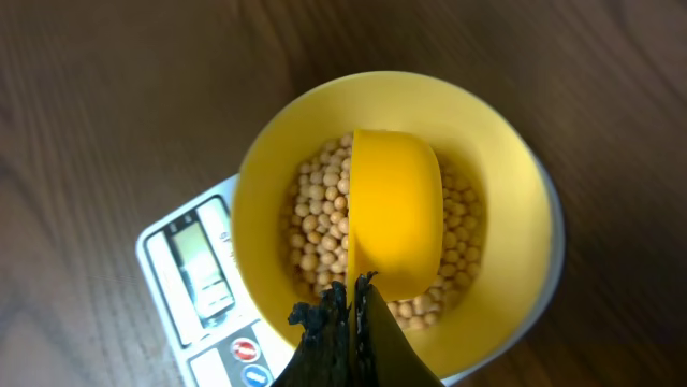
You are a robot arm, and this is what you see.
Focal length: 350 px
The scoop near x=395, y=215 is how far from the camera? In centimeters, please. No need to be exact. It's about 11 centimeters away.
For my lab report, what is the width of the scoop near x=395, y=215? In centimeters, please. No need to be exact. Somewhere near 3 centimeters.
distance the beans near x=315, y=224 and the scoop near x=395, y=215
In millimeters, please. Best guess: 65 millimeters.
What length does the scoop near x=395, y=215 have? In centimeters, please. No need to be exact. Probably 6 centimeters.
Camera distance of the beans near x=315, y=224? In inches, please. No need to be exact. It's 6 inches away.
